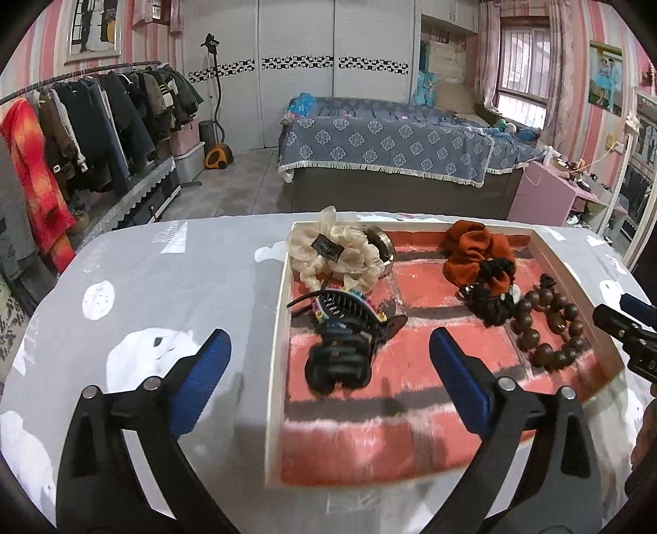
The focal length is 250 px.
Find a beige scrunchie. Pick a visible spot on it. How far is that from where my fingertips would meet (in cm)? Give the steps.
Where the fingertips would meet: pixel (327, 328), depth ~ 13.1 cm
Beige scrunchie: pixel (359, 268), depth ~ 21.5 cm
Ahead = object depth - fingertip depth = 21.5 - 13.1 = 8.4 cm
Right of the fingertips ~ 2.7 cm
Down from the fingertips ~ -3.0 cm
Distance = sqrt(ahead**2 + right**2 + down**2) = sqrt(8.4**2 + 2.7**2 + (-3.0)**2) = 9.3 cm
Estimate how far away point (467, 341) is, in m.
0.187
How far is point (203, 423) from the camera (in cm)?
13.4
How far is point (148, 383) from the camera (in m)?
0.062
